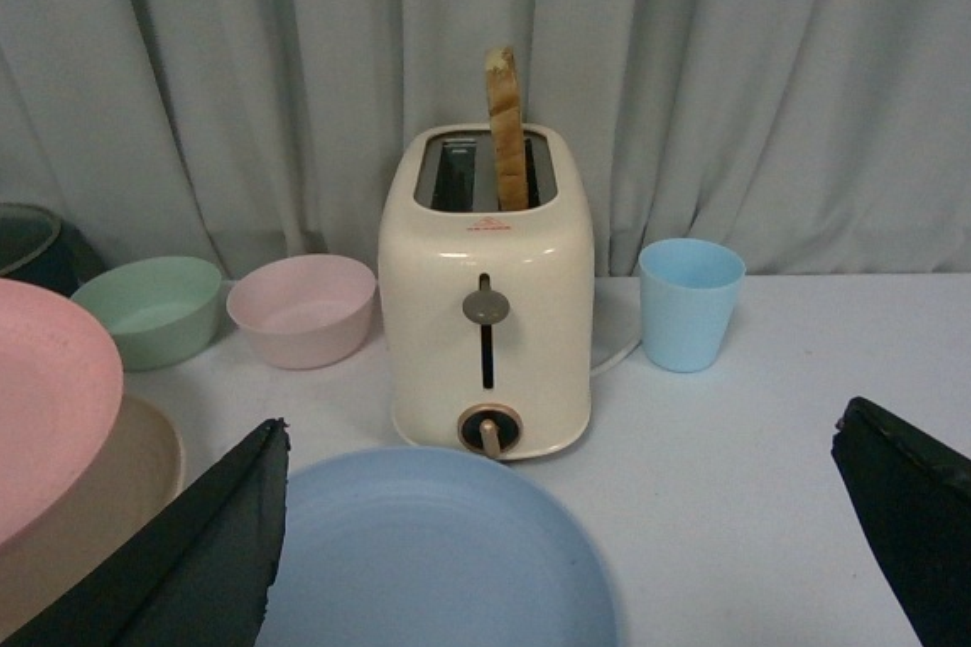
The distance separating the pink plate located at (7, 399) from the fingertips is 38 centimeters.
Between the blue plate located at (431, 570) and the light blue cup located at (691, 301), the end effector is closest to the blue plate.
